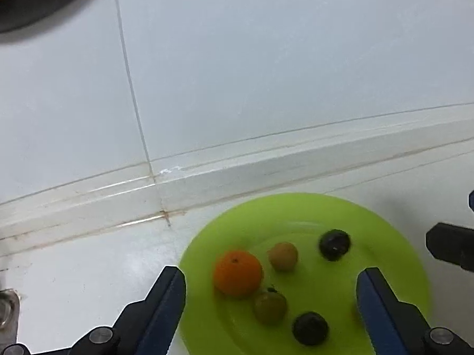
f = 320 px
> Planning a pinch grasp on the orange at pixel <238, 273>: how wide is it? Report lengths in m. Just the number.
0.040
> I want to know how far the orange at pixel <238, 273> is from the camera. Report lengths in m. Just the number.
0.252
